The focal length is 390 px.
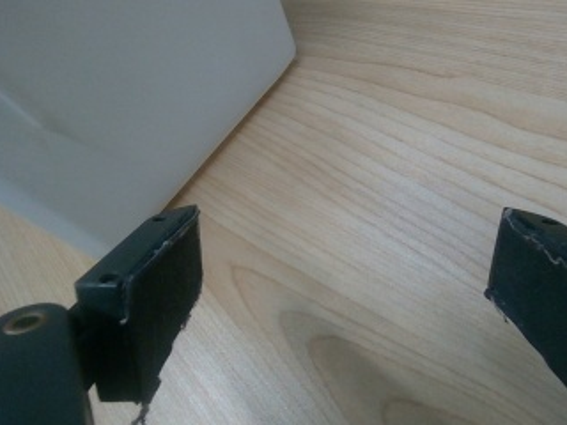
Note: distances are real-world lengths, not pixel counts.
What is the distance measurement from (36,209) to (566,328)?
169 mm

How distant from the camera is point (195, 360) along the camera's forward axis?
0.139m

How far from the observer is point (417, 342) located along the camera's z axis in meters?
0.114

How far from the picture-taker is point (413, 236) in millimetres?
134

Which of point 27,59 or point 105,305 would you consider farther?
point 27,59

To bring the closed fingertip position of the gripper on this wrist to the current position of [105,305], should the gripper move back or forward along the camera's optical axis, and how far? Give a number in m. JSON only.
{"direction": "back", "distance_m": 0.047}

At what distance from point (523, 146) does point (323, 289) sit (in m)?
0.091

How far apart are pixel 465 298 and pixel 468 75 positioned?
0.106 m

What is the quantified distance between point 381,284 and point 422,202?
35mm

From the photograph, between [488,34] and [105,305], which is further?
[488,34]

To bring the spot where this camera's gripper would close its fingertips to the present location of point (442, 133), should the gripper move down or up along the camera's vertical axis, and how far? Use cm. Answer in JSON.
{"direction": "up", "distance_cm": 3.9}

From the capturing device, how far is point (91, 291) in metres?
0.064

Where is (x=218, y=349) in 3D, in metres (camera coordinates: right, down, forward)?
(-0.023, 0.049, 0.138)

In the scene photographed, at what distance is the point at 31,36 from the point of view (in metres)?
0.126

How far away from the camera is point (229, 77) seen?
186 millimetres

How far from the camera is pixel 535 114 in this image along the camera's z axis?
142 millimetres

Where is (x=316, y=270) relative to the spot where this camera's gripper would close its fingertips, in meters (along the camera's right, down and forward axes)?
(-0.004, 0.015, 0.030)

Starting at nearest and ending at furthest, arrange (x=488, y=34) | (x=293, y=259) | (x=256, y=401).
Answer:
1. (x=256, y=401)
2. (x=293, y=259)
3. (x=488, y=34)

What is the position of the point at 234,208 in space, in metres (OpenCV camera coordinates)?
(-0.021, -0.002, 0.174)

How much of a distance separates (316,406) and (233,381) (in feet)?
0.099

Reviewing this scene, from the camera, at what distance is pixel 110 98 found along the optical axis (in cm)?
15.1

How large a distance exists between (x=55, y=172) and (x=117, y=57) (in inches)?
1.92

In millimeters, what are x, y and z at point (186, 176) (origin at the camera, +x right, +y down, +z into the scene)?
(-46, -18, 190)

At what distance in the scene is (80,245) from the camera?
17.0 cm

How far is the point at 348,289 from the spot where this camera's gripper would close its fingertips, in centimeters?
2.9

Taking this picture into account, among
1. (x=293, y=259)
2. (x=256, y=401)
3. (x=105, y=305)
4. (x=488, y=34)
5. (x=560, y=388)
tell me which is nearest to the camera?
(x=105, y=305)

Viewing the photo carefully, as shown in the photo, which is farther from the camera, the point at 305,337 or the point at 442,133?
the point at 442,133
